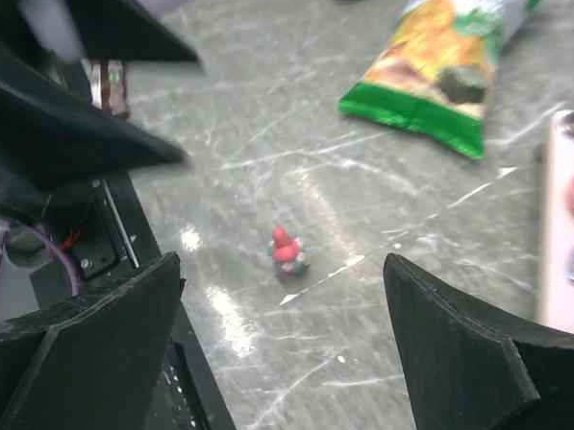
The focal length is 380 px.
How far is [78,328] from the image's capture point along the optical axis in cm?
8.1

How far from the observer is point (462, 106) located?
16.43 inches

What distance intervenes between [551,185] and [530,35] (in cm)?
26.1

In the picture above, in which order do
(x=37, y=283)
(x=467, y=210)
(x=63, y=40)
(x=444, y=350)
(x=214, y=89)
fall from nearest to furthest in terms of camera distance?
(x=444, y=350)
(x=63, y=40)
(x=467, y=210)
(x=37, y=283)
(x=214, y=89)

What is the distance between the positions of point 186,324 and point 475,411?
1.369 feet

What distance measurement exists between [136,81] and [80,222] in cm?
23.5

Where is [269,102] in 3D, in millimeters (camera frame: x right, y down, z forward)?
(-24, -158, 530)

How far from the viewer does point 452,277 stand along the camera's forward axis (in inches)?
16.43

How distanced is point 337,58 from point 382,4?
0.116 meters

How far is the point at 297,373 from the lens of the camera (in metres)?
0.409

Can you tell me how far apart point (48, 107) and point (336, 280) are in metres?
0.337

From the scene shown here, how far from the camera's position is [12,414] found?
0.214ft

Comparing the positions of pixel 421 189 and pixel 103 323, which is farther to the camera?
pixel 421 189

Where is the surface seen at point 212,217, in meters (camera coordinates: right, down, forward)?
(-0.096, 0.003, 0.486)

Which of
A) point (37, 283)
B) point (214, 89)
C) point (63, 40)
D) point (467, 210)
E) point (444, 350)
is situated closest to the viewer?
point (444, 350)

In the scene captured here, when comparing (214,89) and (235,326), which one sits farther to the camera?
(214,89)

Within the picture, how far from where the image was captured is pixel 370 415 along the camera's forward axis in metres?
0.385

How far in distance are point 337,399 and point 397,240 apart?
0.614 ft

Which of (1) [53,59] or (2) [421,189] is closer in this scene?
(1) [53,59]

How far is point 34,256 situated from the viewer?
0.500 meters

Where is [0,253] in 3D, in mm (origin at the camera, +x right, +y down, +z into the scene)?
(-383, 52, 508)

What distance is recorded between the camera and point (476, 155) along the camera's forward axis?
430 millimetres

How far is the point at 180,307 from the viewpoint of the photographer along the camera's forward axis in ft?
1.496
